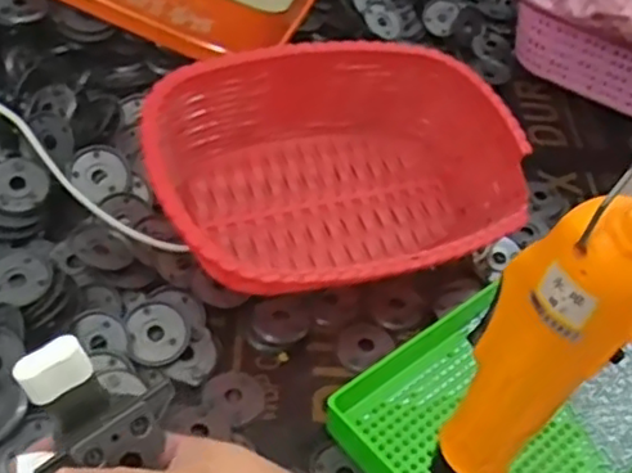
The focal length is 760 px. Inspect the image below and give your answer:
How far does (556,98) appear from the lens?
2.461 feet

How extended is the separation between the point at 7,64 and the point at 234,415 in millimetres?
325

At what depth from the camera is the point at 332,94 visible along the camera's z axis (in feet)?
2.03

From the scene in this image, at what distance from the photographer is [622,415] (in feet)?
1.58

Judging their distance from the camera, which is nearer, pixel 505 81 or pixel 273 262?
pixel 273 262

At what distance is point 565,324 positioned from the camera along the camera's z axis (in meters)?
0.24

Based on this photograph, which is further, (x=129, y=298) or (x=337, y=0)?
(x=337, y=0)

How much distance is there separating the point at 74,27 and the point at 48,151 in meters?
0.13

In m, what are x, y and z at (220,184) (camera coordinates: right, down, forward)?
(-0.070, -0.038, 0.559)

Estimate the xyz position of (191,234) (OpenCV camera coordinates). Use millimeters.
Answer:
(-73, -1, 449)

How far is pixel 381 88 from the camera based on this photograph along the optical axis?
2.046 feet

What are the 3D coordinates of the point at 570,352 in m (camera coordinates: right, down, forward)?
(0.084, 0.038, 0.250)

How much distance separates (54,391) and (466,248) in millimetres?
295

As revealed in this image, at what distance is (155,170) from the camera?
47.2cm

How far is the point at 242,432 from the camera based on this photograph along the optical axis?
470mm

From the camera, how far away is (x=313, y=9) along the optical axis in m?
0.73

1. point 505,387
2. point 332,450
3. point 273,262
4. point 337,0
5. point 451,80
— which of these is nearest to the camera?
point 505,387

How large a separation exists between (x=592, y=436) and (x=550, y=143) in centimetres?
33.4

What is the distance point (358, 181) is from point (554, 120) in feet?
0.78

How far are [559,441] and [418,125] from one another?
27.9 centimetres

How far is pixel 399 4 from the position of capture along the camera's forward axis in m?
0.78

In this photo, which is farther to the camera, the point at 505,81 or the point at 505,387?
the point at 505,81

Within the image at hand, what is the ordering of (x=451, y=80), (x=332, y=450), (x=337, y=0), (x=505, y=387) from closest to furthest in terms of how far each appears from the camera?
(x=505, y=387), (x=332, y=450), (x=451, y=80), (x=337, y=0)
